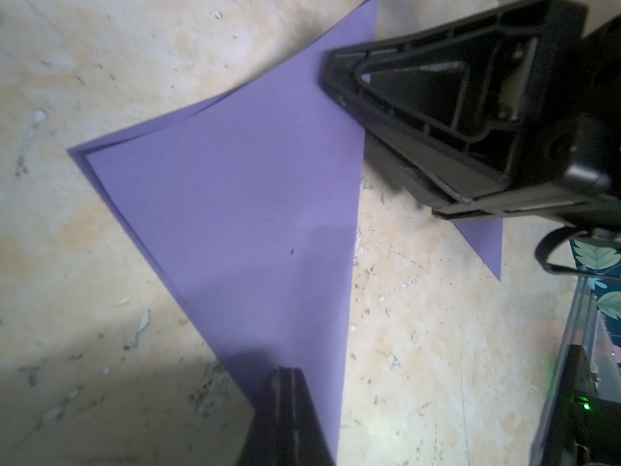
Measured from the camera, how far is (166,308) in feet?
0.246

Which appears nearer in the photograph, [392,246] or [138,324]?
[138,324]

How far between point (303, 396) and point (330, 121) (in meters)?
0.105

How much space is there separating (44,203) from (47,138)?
1.7 cm

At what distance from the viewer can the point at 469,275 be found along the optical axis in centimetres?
20.0

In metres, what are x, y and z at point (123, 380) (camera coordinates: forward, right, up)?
(0.067, -0.051, -0.038)

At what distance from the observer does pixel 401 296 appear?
5.76 inches

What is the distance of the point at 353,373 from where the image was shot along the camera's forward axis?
11.7 centimetres

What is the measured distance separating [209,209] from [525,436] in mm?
289

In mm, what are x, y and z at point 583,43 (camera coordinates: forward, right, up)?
(93, 89, 58)

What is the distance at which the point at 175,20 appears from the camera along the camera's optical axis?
0.293ft

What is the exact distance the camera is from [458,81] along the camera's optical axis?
0.392ft

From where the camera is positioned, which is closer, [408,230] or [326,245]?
[326,245]

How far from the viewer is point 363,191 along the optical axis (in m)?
0.137

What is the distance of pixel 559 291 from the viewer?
338 millimetres

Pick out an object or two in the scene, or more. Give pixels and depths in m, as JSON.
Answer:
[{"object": "square paper", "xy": [242, 202], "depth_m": 0.094}]

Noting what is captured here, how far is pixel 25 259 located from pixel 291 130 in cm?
9.3

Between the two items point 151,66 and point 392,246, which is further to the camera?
point 392,246
